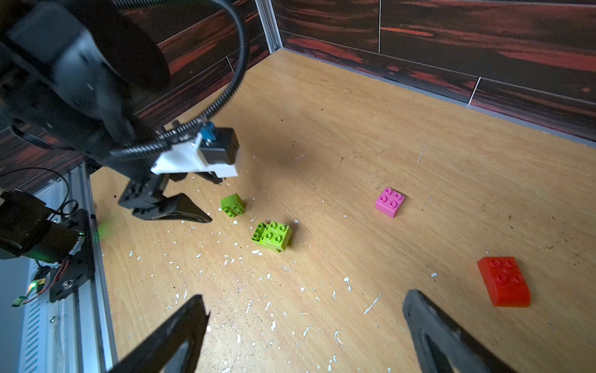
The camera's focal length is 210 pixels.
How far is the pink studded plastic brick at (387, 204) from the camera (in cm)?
31.5
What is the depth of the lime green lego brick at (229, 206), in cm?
35.6
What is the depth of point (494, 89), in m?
0.389
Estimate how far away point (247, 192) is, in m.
0.417
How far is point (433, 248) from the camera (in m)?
0.288
